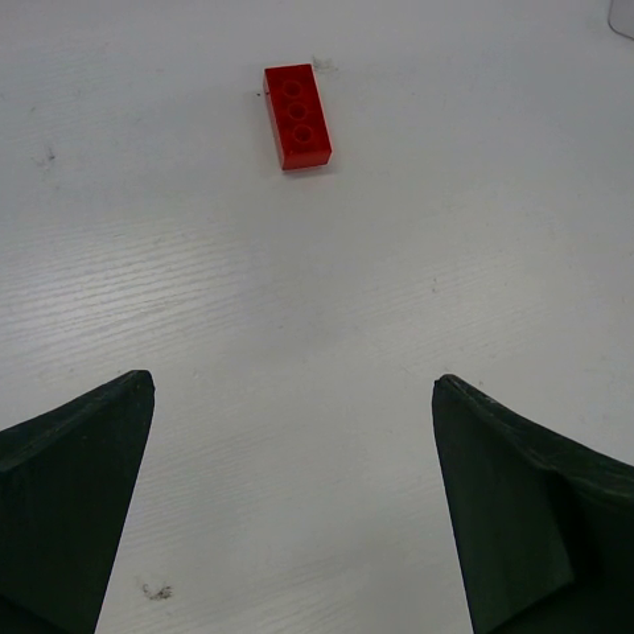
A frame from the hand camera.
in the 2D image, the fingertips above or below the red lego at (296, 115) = below
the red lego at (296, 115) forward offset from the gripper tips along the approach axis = 23.6cm
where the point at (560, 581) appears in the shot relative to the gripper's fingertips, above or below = below
